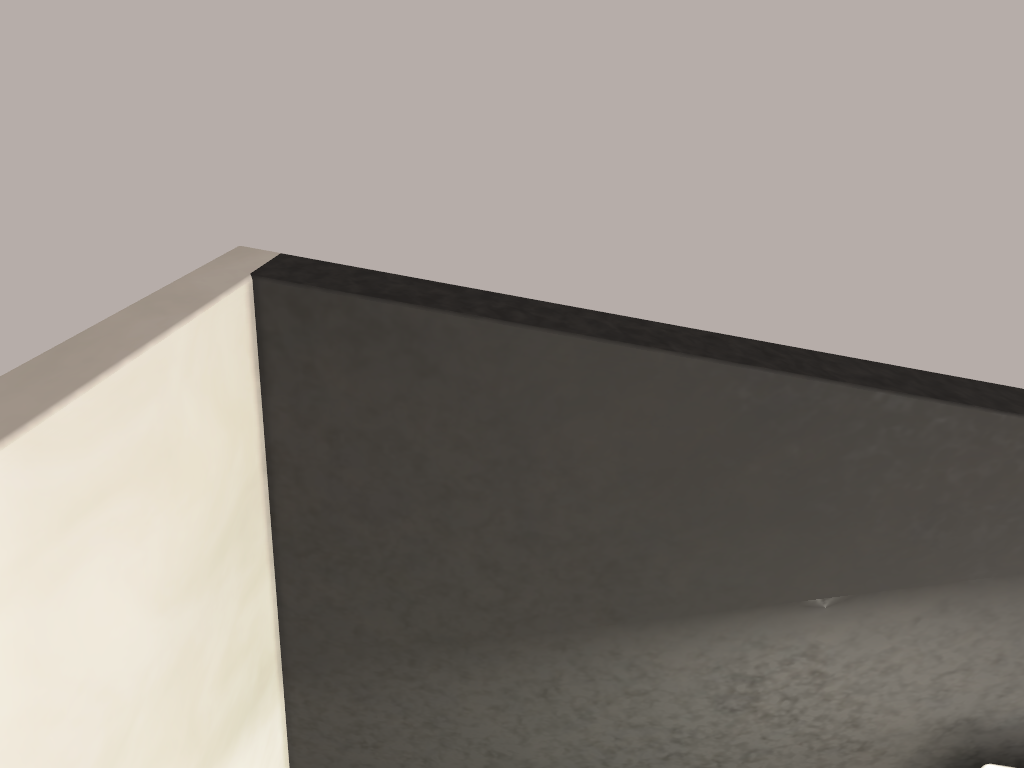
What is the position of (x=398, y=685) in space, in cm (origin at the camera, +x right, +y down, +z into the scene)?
(-40.7, 108.1, 193.5)

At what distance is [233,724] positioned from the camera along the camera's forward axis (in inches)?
61.32

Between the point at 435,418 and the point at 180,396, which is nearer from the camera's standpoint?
the point at 180,396

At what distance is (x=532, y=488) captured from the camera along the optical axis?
1.447 meters

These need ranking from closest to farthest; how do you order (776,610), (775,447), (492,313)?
(492,313)
(775,447)
(776,610)

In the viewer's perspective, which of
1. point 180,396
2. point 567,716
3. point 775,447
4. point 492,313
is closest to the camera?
point 180,396

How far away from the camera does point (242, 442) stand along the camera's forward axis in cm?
129.3

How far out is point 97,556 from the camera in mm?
853

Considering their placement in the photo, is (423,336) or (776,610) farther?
(776,610)

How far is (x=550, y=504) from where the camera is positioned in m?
1.471

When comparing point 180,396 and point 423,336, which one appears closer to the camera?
point 180,396

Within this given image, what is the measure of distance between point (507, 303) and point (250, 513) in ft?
2.842

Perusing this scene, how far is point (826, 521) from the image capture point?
1.442 m

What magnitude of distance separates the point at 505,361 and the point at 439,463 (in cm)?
35.5

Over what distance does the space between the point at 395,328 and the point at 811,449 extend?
1051 mm

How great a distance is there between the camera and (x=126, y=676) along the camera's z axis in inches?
38.93

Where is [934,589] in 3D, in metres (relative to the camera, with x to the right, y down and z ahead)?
(1.207, 0.587, 1.542)

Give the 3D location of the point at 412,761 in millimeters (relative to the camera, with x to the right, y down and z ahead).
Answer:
(-404, 1533, 2193)

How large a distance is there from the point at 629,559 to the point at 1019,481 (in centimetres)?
98.3

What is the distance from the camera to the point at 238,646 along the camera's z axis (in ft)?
4.894

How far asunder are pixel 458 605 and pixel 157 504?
0.981 meters

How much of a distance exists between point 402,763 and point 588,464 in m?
1.695

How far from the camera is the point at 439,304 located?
1.234m
